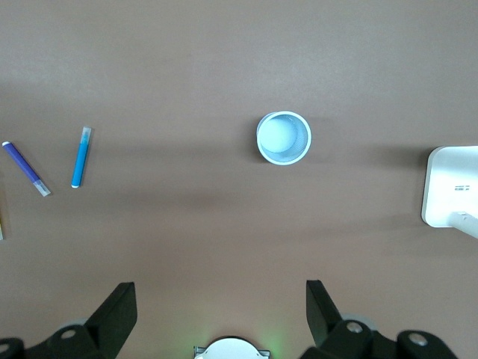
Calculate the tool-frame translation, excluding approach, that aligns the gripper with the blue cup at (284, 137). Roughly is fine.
The gripper should go 10 cm to the right and 10 cm up.
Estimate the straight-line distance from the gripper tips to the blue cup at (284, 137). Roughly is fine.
44 cm, roughly.
